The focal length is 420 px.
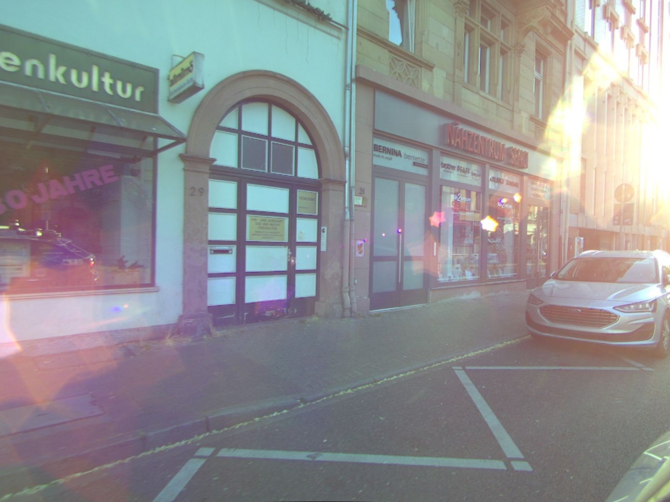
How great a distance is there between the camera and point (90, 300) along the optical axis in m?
5.07

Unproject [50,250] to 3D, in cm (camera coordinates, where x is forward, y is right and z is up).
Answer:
(941, -656, 1)

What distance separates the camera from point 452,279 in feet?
34.4

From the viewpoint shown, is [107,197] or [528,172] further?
[528,172]

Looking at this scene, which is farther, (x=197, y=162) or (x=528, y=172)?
(x=528, y=172)

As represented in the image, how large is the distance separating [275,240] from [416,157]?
425cm

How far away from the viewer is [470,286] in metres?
10.9

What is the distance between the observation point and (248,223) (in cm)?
675

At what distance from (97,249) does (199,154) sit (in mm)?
2883

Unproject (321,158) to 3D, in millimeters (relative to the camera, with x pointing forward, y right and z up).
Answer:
(7657, -253, 1648)

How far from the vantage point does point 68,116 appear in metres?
3.99

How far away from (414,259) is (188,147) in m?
5.80

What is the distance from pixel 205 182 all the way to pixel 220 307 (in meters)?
1.88

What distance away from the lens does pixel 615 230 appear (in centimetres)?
2134

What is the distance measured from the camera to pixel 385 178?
875 cm

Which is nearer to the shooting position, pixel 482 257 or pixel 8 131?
pixel 8 131

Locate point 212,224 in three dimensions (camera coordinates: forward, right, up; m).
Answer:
(6.35, -1.90, 0.39)

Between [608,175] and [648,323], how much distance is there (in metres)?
15.9

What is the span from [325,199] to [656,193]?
2617 cm

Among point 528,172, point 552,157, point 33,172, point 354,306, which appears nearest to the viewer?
point 354,306

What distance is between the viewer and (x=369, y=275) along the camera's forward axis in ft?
27.4

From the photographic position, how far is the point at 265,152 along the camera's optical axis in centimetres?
688

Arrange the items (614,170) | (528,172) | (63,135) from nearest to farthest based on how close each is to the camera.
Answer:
(63,135) → (528,172) → (614,170)
